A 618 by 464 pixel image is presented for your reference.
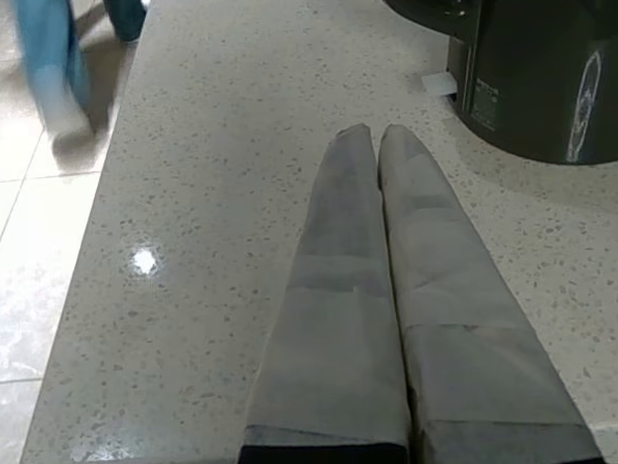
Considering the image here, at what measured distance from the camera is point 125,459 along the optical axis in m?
0.304

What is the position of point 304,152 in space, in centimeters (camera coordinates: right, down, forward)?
(-0.2, -5.1, 43.8)

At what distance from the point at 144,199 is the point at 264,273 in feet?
0.329

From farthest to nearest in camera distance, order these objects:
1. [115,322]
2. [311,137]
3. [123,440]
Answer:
1. [311,137]
2. [115,322]
3. [123,440]

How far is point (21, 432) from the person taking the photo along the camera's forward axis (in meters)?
1.318

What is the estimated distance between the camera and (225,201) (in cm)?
41.2

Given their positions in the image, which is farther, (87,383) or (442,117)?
(442,117)

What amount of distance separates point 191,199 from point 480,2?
0.668ft

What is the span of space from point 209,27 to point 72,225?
125.8 centimetres

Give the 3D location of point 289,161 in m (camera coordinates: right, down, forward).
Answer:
(-0.012, -0.045, 0.434)

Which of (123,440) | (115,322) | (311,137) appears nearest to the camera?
(123,440)

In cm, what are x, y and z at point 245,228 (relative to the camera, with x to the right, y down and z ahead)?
(-3.6, -0.2, 39.5)

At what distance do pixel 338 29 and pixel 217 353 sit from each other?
0.310 meters

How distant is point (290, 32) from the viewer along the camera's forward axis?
545 millimetres

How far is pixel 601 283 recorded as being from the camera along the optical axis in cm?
34.9

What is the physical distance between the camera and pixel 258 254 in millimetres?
380

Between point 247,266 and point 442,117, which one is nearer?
point 247,266

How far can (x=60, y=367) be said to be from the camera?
1.119ft

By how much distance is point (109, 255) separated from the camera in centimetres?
39.0

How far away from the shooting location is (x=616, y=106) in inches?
14.97

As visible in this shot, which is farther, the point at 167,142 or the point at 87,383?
the point at 167,142

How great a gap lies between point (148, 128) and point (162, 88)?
49mm

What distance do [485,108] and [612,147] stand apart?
0.255 ft
